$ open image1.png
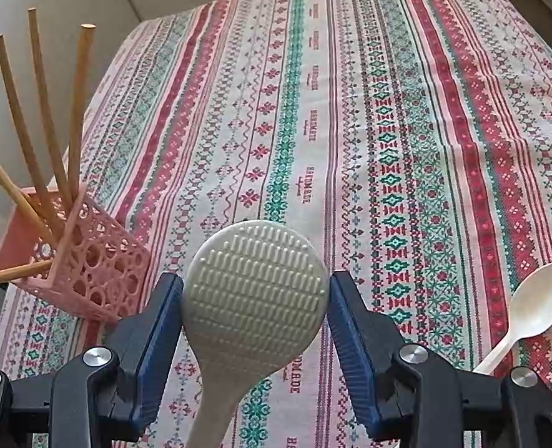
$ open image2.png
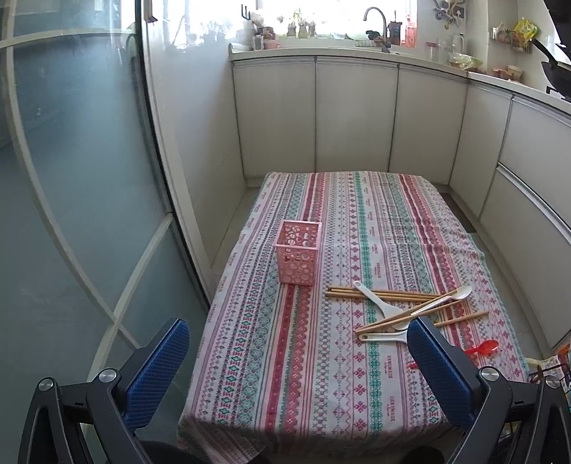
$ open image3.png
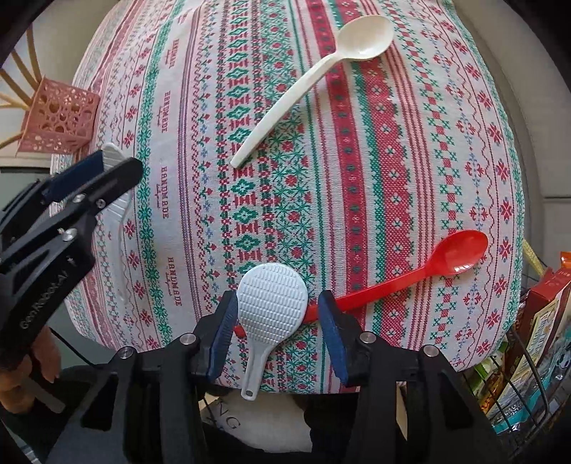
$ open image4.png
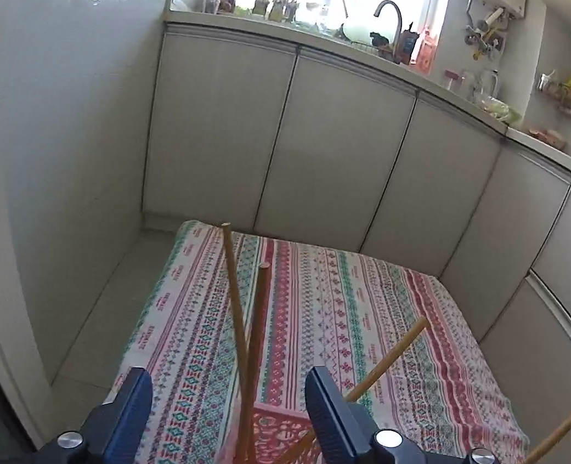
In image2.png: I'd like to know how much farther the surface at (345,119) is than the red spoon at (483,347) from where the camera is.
86.9 centimetres
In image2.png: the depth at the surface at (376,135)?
123.0 centimetres
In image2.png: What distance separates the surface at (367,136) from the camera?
124.4 centimetres
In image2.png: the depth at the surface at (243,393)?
33.1 centimetres
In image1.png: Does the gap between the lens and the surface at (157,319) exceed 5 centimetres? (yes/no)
yes
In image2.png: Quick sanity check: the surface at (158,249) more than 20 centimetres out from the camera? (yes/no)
yes
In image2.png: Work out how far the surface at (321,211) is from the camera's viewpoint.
70.8 centimetres
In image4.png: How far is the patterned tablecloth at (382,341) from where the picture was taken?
49.9 centimetres
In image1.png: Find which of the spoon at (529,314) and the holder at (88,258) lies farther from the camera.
the holder
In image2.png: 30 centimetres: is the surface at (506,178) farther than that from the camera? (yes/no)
yes
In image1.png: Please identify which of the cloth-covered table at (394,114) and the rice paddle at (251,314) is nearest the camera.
the rice paddle
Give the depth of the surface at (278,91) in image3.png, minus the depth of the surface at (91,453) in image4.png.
6.4 centimetres
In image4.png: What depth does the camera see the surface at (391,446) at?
6.8 centimetres
